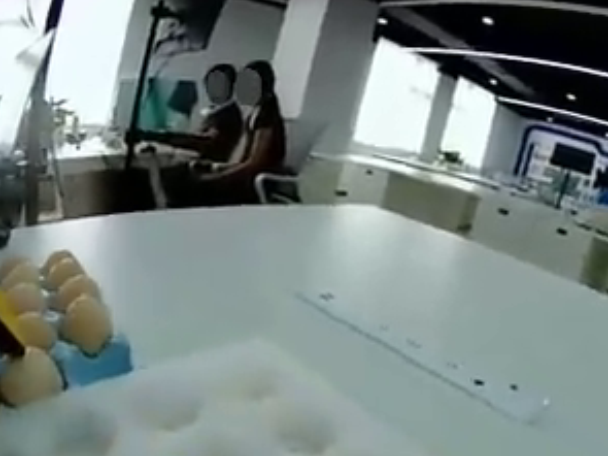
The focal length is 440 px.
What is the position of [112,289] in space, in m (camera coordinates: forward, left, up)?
(0.429, 0.205, -0.052)

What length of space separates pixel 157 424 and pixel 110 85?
4.625 metres

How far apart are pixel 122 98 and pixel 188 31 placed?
268.5cm

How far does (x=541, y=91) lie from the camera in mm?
5746

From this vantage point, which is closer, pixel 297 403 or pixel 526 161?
pixel 297 403

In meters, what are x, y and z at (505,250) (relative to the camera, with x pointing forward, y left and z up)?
(2.451, -1.215, -0.104)

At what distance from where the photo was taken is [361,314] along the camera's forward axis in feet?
1.435

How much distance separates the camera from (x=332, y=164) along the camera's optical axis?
3933 millimetres

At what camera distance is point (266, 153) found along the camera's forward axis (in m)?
2.196

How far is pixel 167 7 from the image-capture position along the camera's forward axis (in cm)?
178.2

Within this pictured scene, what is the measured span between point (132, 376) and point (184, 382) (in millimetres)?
31

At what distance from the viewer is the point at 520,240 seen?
238.3 centimetres

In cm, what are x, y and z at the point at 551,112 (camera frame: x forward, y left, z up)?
(576.1, -356.1, 197.9)

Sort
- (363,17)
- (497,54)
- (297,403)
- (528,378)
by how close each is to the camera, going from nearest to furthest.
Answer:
(297,403)
(528,378)
(363,17)
(497,54)

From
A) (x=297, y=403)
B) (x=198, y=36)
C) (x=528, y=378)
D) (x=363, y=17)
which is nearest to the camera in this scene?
(x=297, y=403)

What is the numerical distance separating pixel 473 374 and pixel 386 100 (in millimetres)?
5836

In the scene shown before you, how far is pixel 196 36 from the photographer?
168.8 centimetres

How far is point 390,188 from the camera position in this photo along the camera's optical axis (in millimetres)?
3182

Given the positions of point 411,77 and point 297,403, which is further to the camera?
point 411,77

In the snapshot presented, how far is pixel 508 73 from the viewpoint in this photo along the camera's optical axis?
5771mm

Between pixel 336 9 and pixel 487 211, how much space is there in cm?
276.0

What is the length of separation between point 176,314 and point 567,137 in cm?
699.4

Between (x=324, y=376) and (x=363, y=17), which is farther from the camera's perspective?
(x=363, y=17)
